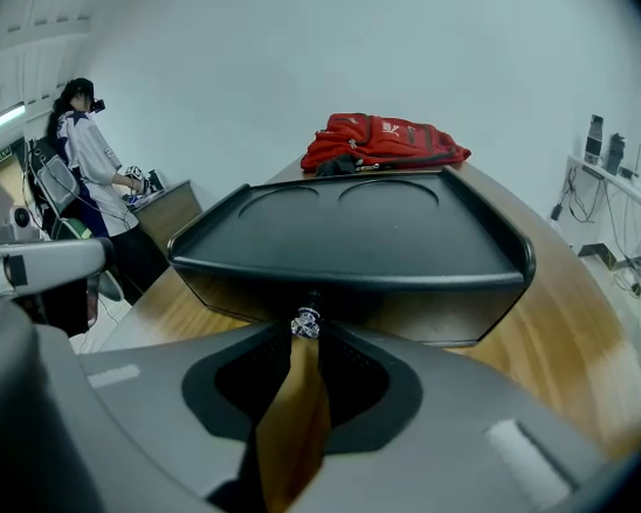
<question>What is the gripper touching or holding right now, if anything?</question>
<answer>Apparently the small shiny knob</answer>
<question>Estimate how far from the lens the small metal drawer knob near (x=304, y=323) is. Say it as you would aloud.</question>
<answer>Ten centimetres</answer>
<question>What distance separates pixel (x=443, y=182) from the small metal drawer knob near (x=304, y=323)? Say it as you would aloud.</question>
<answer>Seventeen centimetres</answer>
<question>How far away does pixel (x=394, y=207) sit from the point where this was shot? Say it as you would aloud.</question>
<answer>Thirteen centimetres</answer>
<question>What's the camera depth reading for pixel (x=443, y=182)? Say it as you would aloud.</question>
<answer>Fourteen centimetres</answer>
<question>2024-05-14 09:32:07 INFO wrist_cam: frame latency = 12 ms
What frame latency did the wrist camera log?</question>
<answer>12 ms</answer>
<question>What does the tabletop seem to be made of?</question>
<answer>It looks like wood, or a wood-effect surface.</answer>
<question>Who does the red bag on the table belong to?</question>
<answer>The photo can't tell me who owns the bag.</answer>
